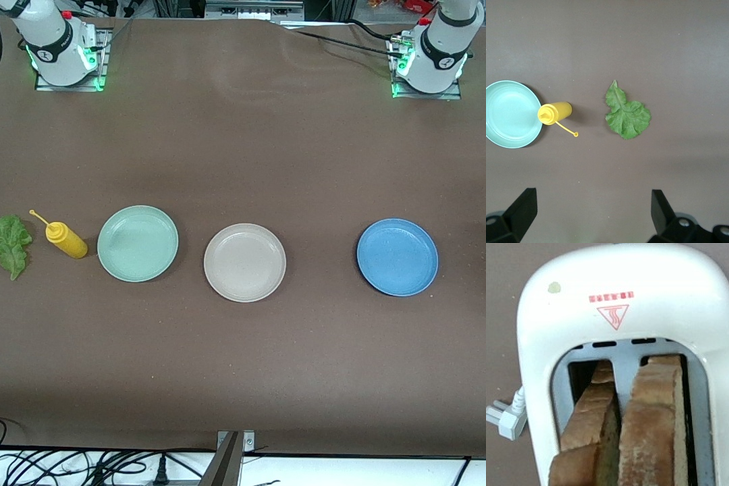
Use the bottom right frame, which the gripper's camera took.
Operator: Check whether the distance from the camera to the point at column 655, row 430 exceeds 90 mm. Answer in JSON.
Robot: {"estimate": true}
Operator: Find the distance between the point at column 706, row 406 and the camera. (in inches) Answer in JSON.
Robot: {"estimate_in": 8.6}
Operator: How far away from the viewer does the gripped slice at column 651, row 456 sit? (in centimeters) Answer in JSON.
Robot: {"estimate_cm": 13.0}
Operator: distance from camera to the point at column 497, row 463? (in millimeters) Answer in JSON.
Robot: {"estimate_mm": 447}
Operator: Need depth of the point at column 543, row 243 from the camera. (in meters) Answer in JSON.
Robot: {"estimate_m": 0.380}
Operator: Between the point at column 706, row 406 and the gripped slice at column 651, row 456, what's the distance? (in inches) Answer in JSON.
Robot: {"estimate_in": 3.8}
